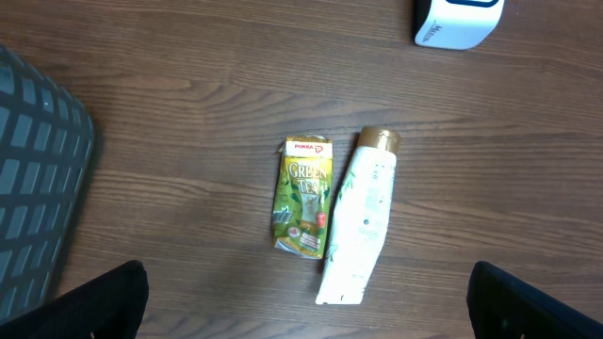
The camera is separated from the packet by 34.0 centimetres.
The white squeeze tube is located 26.5 centimetres from the end effector's fingertips.
